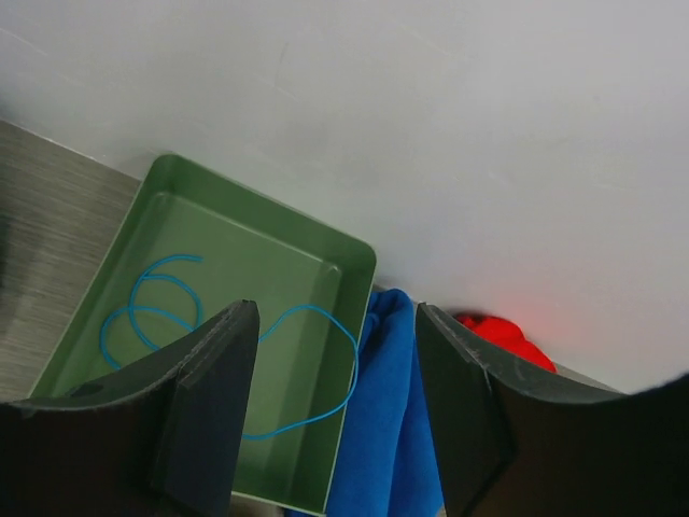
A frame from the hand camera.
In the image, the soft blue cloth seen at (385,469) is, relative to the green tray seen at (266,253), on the right.
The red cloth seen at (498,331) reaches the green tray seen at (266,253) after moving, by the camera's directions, 21 cm to the left, 7 cm up and 4 cm back.
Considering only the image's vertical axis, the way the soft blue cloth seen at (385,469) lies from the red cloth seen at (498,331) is down.
